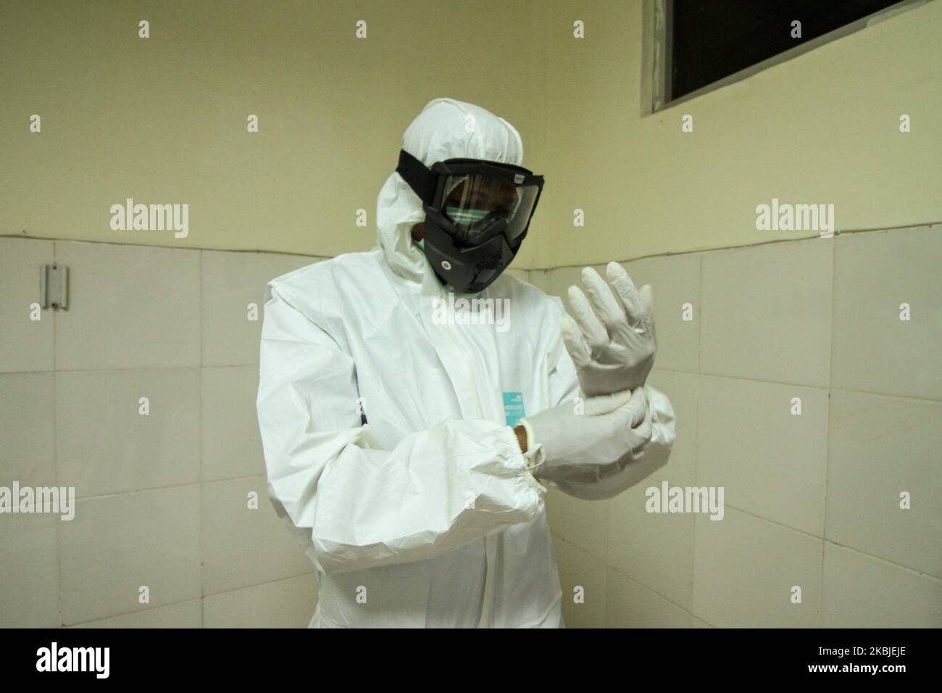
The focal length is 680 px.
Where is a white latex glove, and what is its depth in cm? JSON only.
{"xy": [611, 332], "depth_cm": 89.8}
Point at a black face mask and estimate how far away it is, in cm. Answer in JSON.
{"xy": [471, 215], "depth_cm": 109.7}
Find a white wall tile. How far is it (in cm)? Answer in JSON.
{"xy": [765, 449], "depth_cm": 123.9}
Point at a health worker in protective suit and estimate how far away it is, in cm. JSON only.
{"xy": [449, 396], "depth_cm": 104.2}
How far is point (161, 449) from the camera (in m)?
1.446
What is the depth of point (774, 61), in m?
1.227
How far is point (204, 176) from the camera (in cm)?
146.6
